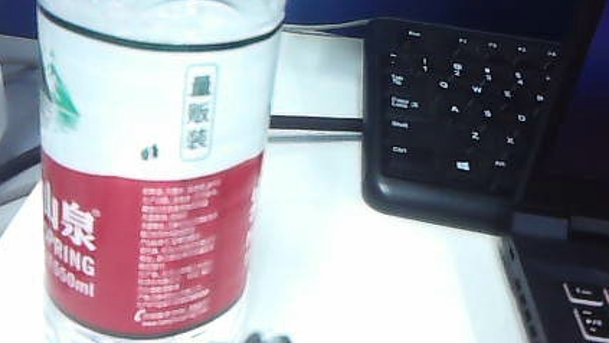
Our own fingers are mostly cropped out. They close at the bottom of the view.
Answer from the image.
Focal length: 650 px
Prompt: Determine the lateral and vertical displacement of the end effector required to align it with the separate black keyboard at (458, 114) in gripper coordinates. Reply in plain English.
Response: You'd move 3.0in right and 4.3in down.

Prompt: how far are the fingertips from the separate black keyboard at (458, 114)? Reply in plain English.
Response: 10.7in, roughly.

